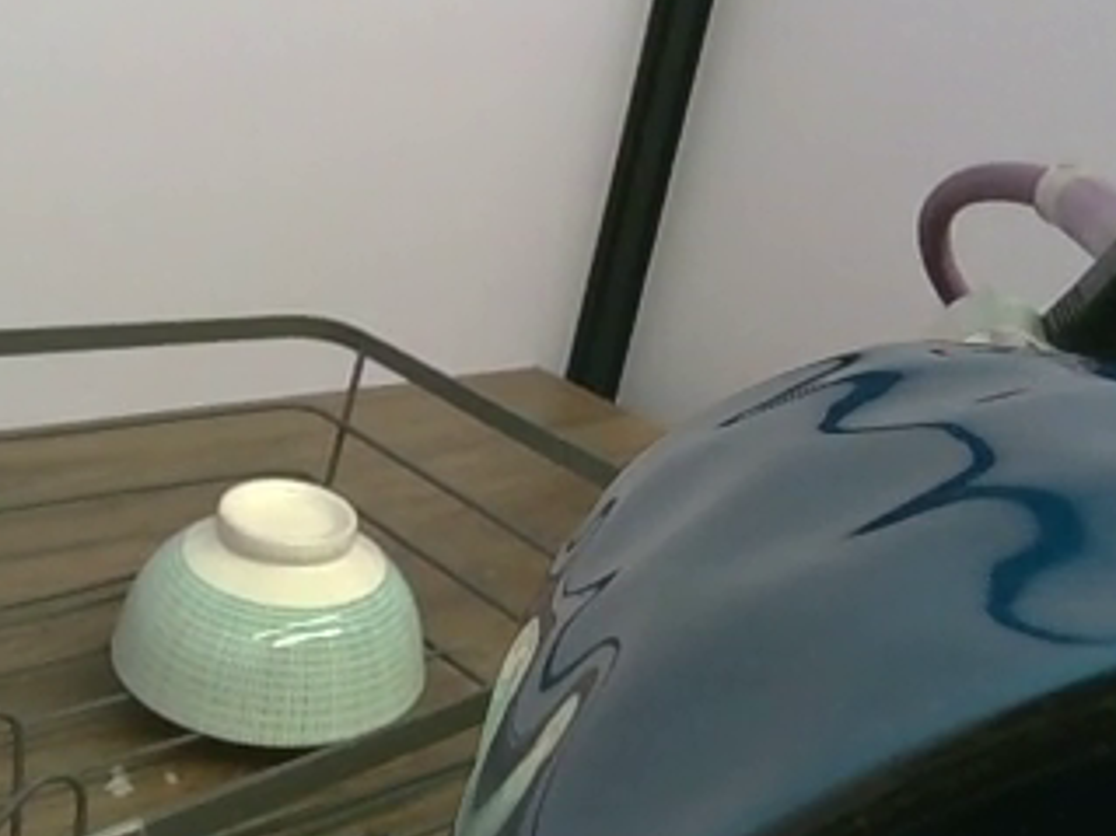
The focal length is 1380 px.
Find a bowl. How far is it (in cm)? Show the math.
Position in the image: (267, 631)
Edge pixels: (175, 722), (376, 548)
Span in the image = sqrt((376 - 175)^2 + (722 - 548)^2) = 266 px
Real span ≈ 9.0 cm
Depth = focal length * real span / span in the image = 1380 * 9.0 / 266 = 46.7 cm
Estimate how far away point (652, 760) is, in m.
0.07
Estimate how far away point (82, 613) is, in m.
0.54
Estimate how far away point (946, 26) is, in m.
0.79
